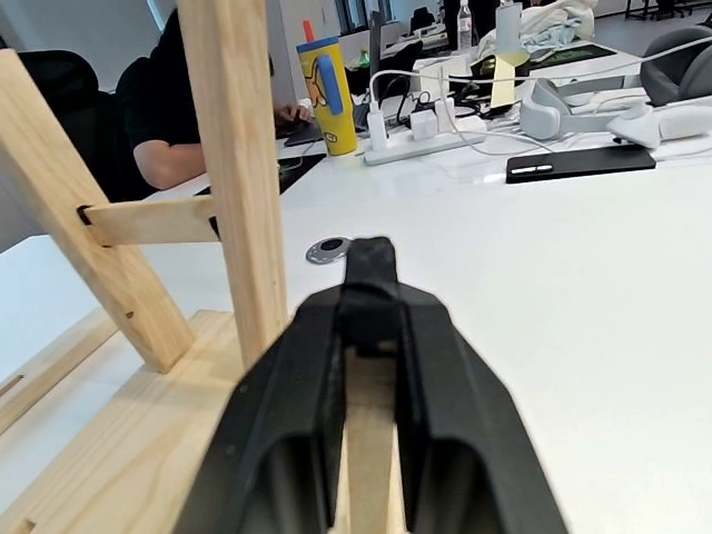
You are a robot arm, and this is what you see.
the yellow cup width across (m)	0.076
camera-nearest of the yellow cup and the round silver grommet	round silver grommet
